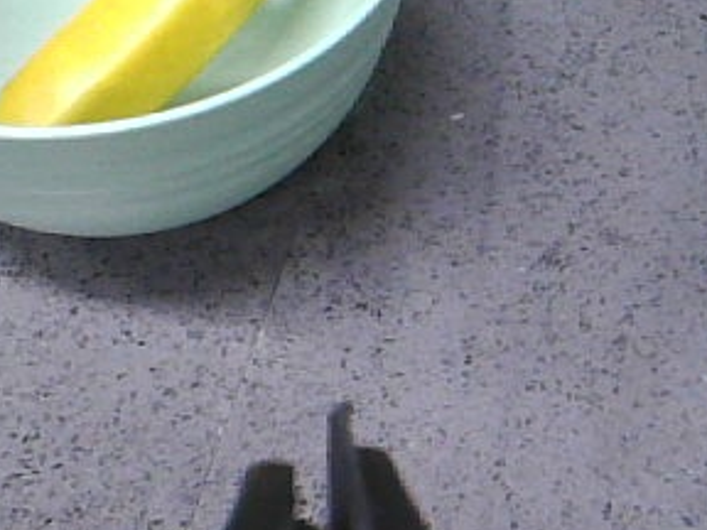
Do you think the spot at x=123, y=106 or the spot at x=538, y=62 is closer to the camera? Answer: The spot at x=123, y=106
Do you think the spot at x=271, y=119 or the spot at x=693, y=310 is closer to the camera? Answer: The spot at x=271, y=119
Do you think the spot at x=430, y=106 or the spot at x=52, y=428 is closer to the camera? Answer: The spot at x=52, y=428
Where along the depth axis is the spot at x=234, y=219, counting from the camera, in centimetres? No need to be exact. Spell it out. Answer: Forty centimetres
From the spot at x=693, y=310, how far is the spot at x=430, y=106, in centimetres? No need to be exact. Spell it out. Answer: Twelve centimetres
